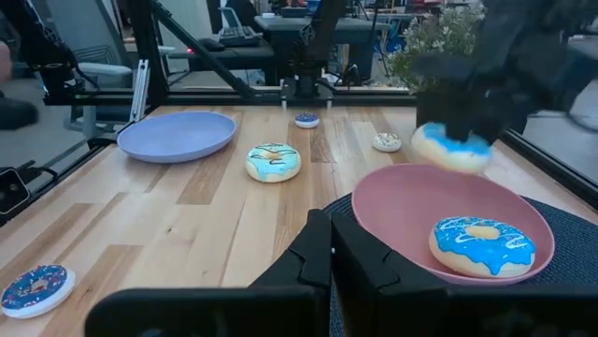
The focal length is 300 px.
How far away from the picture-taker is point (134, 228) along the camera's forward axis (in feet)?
1.11

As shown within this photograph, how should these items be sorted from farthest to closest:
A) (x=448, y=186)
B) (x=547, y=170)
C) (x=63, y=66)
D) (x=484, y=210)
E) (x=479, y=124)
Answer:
(x=63, y=66)
(x=547, y=170)
(x=448, y=186)
(x=484, y=210)
(x=479, y=124)

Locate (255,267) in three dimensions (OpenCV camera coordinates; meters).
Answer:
(-0.043, 0.093, 0.290)

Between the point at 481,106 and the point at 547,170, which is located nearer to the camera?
the point at 481,106

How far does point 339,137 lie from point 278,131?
0.12 metres

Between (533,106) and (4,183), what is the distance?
582 mm

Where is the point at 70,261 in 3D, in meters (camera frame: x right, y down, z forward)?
(-0.227, 0.091, 0.296)

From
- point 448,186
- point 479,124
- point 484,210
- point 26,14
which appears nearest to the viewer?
point 479,124

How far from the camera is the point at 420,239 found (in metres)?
0.31

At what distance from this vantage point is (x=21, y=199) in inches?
14.37

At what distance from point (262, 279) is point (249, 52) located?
3.653 ft

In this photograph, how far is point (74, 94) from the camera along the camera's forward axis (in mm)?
733

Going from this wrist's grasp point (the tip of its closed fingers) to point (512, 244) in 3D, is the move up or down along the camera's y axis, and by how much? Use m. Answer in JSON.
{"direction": "down", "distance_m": 0.043}

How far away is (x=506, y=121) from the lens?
0.31m

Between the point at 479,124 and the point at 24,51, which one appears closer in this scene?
the point at 479,124

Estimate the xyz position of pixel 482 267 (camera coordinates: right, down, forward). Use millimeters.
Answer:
(147, 78, 242)

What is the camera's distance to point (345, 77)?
0.80 meters

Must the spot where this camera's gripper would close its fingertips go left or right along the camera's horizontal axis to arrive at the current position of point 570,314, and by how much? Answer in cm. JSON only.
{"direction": "right", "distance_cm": 2.2}

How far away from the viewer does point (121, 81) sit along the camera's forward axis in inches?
53.06

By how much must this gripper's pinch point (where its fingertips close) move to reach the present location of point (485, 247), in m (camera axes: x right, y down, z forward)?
(0.145, 0.047, 0.143)

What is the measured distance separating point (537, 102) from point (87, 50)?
2065 mm

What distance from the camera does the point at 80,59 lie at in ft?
5.34

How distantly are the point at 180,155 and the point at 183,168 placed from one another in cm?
2.0

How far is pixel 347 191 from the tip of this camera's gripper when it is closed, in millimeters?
305

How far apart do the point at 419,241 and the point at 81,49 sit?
2010mm

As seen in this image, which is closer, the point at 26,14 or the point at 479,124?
the point at 479,124

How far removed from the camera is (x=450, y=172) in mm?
396
